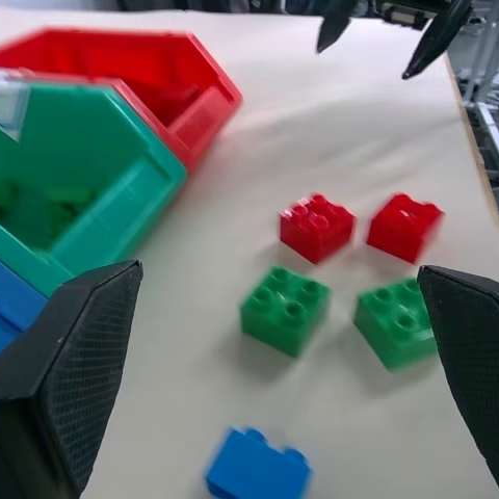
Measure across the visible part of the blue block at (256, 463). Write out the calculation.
Real size ≈ 3.3 cm
Opposite edges: (211, 463), (308, 463)
Apparent size = 308 - 211 = 97 px
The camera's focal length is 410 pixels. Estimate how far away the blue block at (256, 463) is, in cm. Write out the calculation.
Distance = focal length · real size / apparent size = 410 · 3.3 / 97 = 13.9 cm
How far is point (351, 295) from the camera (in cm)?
21.4
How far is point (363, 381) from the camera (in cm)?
17.5
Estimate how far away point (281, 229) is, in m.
0.243
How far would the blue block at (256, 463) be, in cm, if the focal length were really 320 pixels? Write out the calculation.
Distance = focal length · real size / apparent size = 320 · 3.3 / 97 = 10.9 cm
